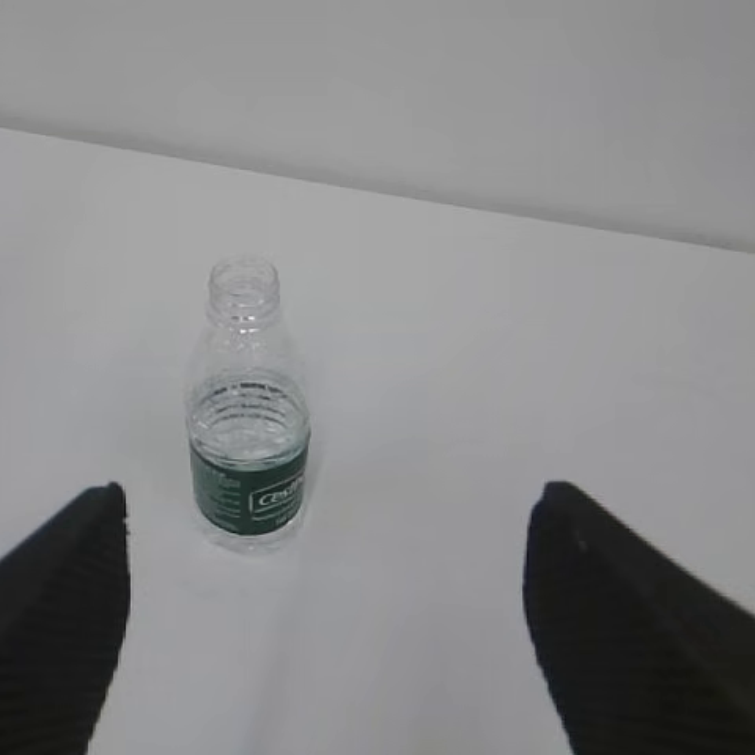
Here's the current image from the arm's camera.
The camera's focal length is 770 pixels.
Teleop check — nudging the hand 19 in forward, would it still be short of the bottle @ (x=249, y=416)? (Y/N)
N.
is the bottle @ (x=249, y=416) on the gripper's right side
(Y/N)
N.
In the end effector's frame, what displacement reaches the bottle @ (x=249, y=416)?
Left 1.2 in, down 3.9 in, forward 8.2 in.
